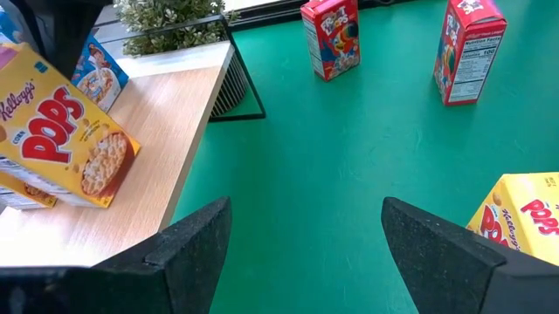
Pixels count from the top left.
Of the two objects the blue cereal box at (100, 78) and the yellow box at (22, 196), which is at the greater distance from the gripper's fingertips?

the blue cereal box

Could the fingertips reach the red box at (474, 25) by traveling at most 0.17 m in a straight line? True or false?

false

